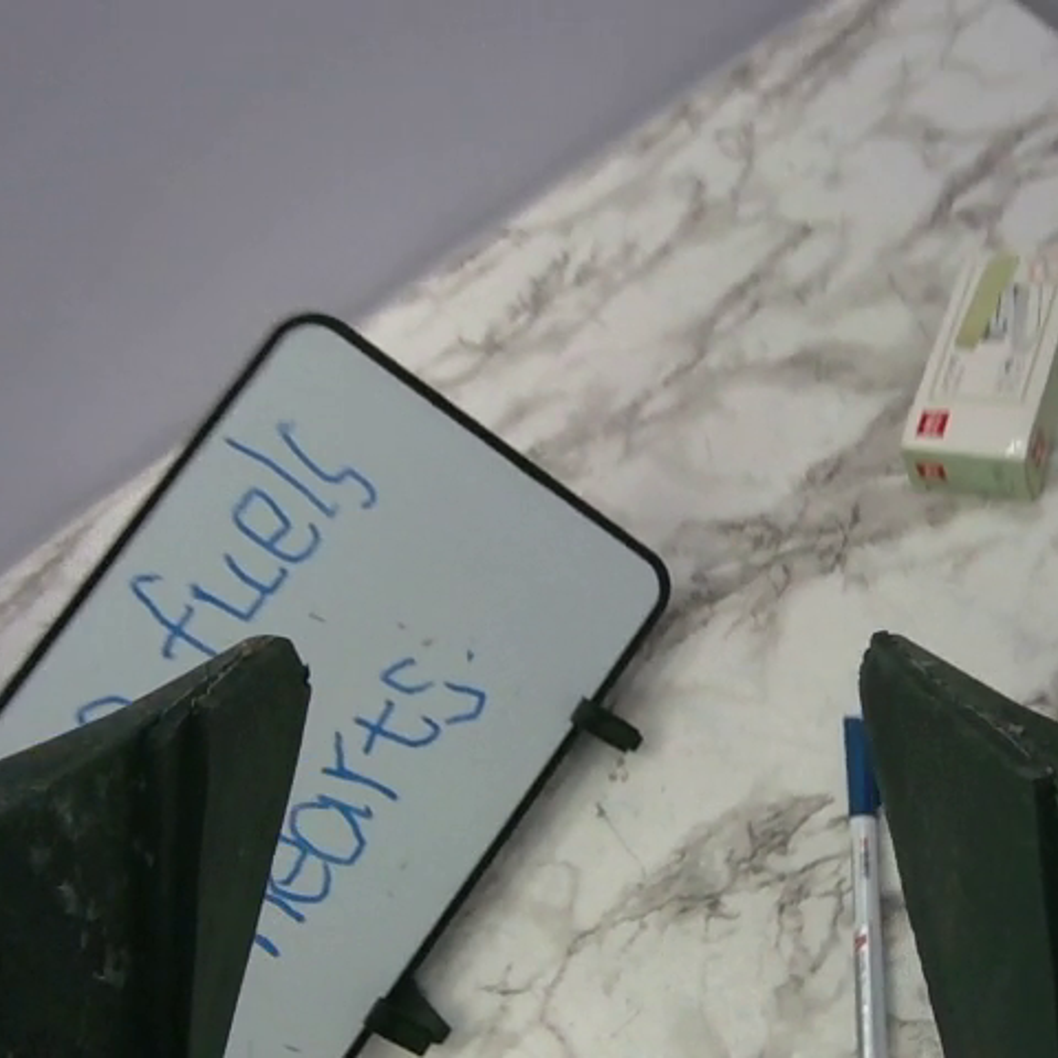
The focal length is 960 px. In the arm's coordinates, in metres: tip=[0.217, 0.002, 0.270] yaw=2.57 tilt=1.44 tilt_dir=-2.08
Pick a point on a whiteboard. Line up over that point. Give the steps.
Whiteboard: pixel (351, 527)
Spot straight below the gripper: (963, 921)
Error right in the image ≈ -0.194 m
Error up in the image ≈ 0.156 m
Image right, in the arm's axes = (cos(yaw), sin(yaw)) = (cos(2.57), sin(2.57)) = (-0.841, 0.541)
Image up, in the arm's axes = (-sin(yaw), cos(yaw)) = (-0.541, -0.841)
Move = error right × image right + error up × image up = -0.194 × (-0.841, 0.541) + 0.156 × (-0.541, -0.841) = (0.079, -0.236) m
New position = tip + move = (0.217, 0.002) + (0.079, -0.236) = (0.296, -0.234) m
Length of the move = √(0.079² + (-0.236)²) = 0.249 m
Lined up before the move (within 0.02 m)? 0.249 ≥ 0.02, so no
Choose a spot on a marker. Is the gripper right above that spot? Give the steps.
Marker: pixel (871, 997)
Spot straight below the gripper: (963, 921)
Error right in the image ≈ -0.038 m
Error up in the image ≈ -0.023 m
Image right, in the arm's axes = (cos(yaw), sin(yaw)) = (cos(2.57), sin(2.57)) = (-0.841, 0.541)
Image up, in the arm's axes = (-sin(yaw), cos(yaw)) = (-0.541, -0.841)
Move = error right × image right + error up × image up = -0.038 × (-0.841, 0.541) + (-0.023) × (-0.541, -0.841) = (0.044, -0.001) m
New position = tip + move = (0.217, 0.002) + (0.044, -0.001) = (0.261, 0.001) m
Length of the move = √(0.044² + (-0.001)²) = 0.044 m
Lined up (within 0.02 m)? 0.044 ≥ 0.02, so no
